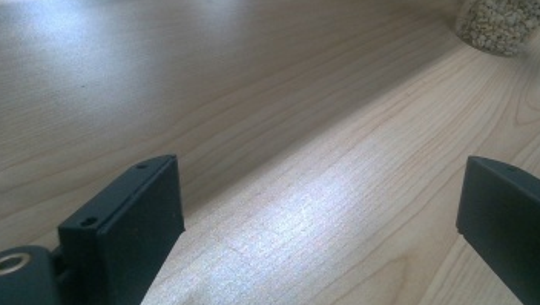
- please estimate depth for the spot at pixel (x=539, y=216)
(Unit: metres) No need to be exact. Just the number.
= 0.06
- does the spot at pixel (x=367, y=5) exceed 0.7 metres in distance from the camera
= nope
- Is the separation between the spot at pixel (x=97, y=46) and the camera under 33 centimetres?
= yep
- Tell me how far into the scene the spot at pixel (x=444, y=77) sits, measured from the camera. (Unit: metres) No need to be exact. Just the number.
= 0.24
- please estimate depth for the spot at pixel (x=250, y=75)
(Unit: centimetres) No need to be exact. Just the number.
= 21
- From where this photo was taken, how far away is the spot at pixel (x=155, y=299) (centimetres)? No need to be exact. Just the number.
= 12
